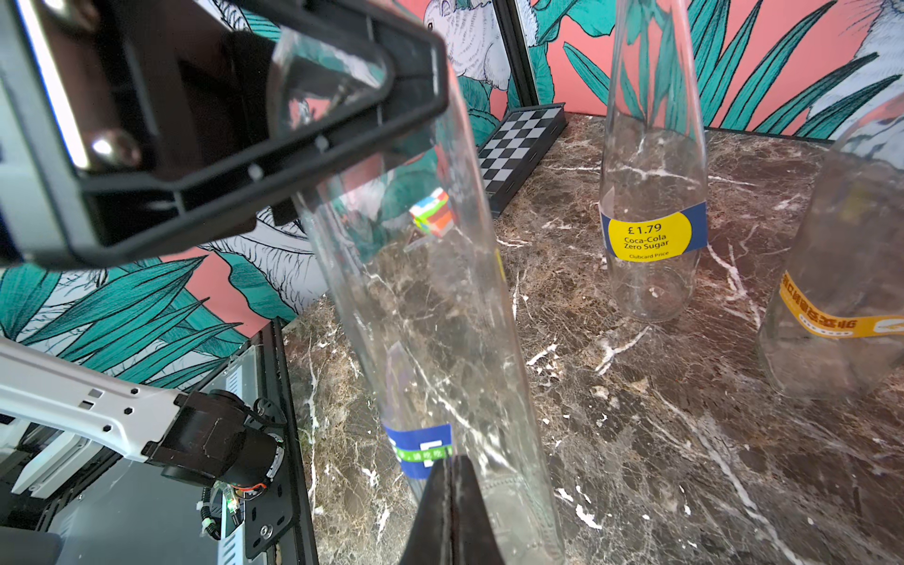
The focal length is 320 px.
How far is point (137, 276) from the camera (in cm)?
53.1
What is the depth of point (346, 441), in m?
0.41
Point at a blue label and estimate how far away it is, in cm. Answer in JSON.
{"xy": [419, 446], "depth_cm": 10.5}
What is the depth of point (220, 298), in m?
0.61
